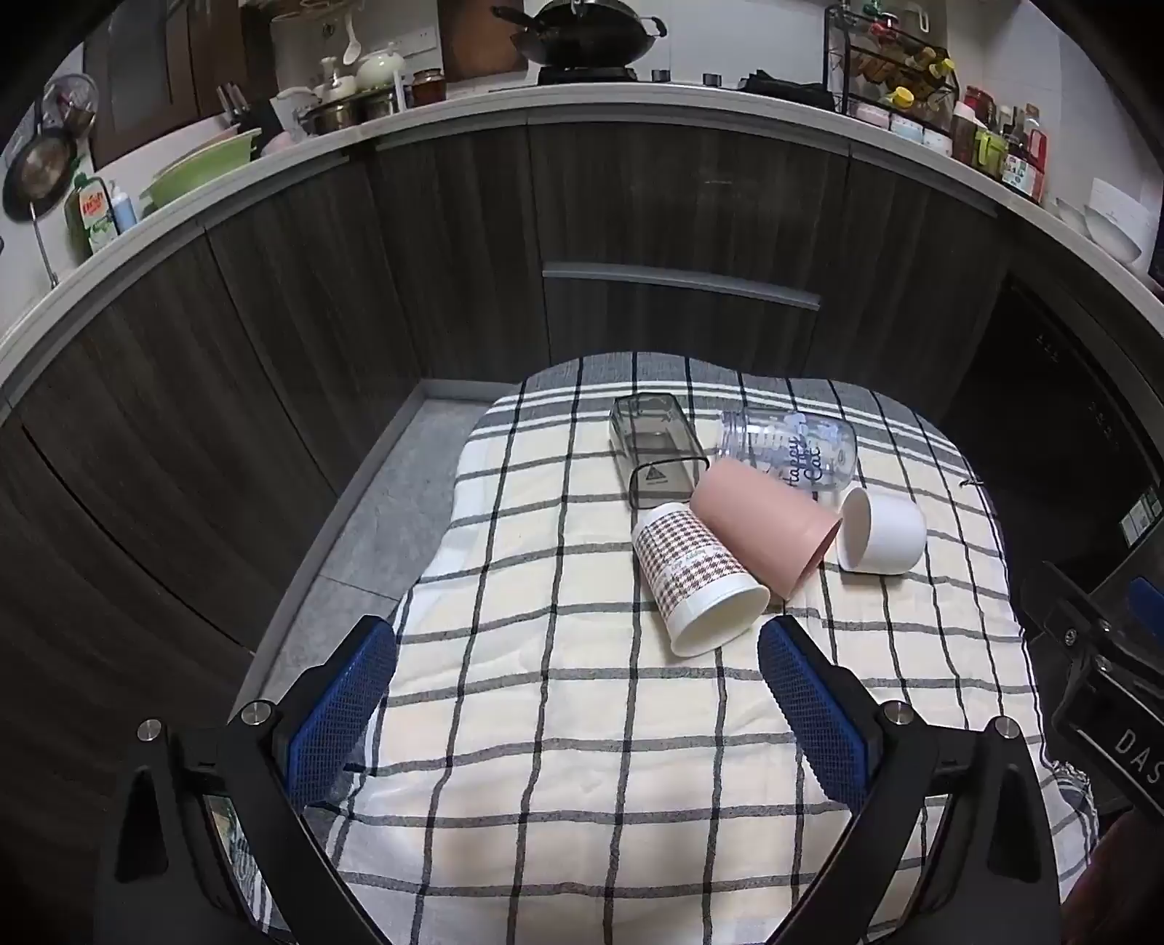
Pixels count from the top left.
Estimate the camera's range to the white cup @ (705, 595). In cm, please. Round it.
26
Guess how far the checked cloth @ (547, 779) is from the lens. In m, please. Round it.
0.24
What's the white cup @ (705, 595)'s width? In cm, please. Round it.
6
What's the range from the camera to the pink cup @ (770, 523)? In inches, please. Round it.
12
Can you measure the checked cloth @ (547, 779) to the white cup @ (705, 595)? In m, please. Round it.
0.16
